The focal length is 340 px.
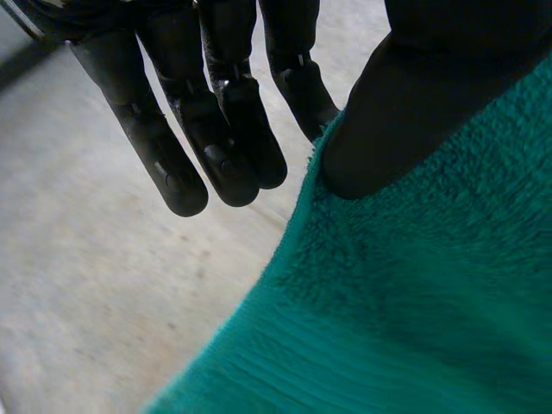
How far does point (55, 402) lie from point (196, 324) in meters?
0.278

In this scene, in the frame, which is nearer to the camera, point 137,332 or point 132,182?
point 137,332

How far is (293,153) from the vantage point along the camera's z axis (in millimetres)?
736

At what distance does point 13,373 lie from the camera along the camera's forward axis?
2.065 ft

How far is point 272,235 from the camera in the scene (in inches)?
25.64

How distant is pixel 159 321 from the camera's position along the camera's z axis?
0.615 meters

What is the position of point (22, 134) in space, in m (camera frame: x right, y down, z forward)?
(-0.739, -0.219, 0.976)

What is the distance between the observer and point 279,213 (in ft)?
2.195

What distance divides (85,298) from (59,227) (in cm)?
21.2

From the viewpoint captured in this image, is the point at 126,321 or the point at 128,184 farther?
the point at 128,184

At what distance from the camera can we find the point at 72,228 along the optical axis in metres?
0.768

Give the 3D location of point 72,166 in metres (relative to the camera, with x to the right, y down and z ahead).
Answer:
(-0.525, -0.111, 0.865)

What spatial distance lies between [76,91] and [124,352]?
0.818 meters

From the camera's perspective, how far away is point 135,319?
62.8cm

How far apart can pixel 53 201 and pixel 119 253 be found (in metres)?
0.267

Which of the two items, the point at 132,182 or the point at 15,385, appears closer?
the point at 15,385

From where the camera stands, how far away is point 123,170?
0.819 meters

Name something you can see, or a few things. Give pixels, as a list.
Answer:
- green towel (414, 294)
